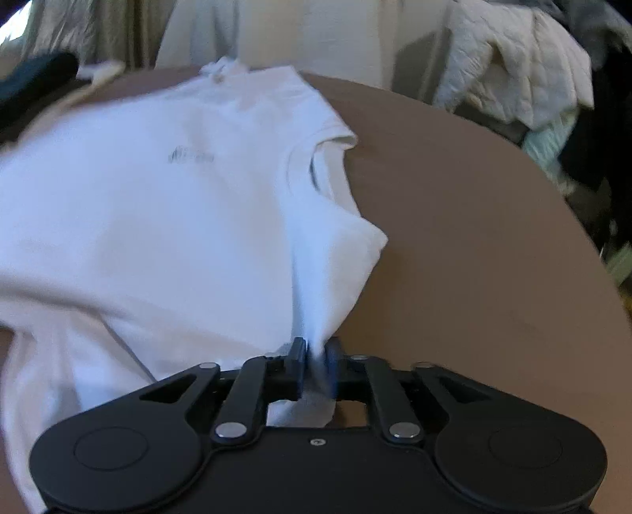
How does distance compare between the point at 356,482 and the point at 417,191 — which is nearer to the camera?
the point at 356,482

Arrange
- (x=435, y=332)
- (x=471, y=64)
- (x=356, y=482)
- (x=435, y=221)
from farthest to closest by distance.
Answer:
(x=471, y=64) > (x=435, y=221) > (x=435, y=332) > (x=356, y=482)

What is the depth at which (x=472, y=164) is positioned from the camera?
1.300 ft

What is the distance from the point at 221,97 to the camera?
15.16 inches

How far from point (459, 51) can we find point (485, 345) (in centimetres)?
105.7

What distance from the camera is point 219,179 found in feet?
0.773

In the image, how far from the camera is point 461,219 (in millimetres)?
292

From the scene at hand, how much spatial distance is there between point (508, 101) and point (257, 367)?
1202 millimetres

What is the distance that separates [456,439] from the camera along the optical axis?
0.166 ft

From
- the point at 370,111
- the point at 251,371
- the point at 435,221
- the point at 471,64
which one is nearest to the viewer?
the point at 251,371

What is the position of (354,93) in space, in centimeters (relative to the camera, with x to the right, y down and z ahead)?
(8.3, -39.0, 52.3)

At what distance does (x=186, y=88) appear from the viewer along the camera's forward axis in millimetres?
402

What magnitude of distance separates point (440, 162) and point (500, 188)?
0.349 feet

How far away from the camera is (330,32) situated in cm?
66.6

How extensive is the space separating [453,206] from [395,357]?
0.697 feet

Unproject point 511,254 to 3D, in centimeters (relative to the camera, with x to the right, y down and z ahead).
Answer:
(21.8, -2.8, 27.2)

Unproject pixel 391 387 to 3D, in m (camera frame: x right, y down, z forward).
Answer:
(0.022, 0.030, 0.077)

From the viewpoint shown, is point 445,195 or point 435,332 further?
point 445,195

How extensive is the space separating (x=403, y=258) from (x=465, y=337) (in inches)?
3.27

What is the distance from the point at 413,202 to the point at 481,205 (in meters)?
0.113

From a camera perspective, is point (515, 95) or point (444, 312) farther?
point (515, 95)

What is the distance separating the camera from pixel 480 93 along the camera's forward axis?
0.798 metres

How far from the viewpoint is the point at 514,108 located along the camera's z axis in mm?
751
